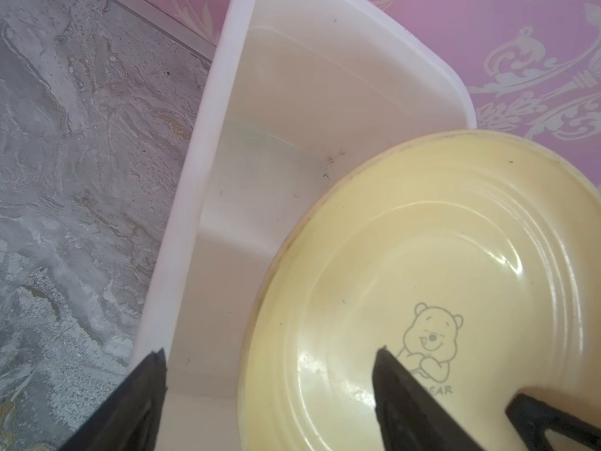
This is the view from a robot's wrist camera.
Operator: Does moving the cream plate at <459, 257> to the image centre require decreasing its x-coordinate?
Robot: Yes.
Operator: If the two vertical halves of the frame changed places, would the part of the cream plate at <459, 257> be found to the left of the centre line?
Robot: Yes.
